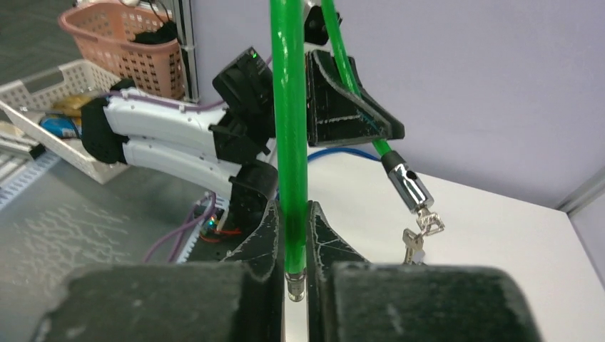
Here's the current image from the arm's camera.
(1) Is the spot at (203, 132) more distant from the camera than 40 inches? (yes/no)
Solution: No
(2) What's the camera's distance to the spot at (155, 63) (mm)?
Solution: 721
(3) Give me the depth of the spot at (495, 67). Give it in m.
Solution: 0.615
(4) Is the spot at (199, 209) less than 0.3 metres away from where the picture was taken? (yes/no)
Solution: No
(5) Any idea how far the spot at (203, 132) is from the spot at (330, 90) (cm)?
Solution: 20.9
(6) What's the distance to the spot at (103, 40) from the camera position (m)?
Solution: 0.701
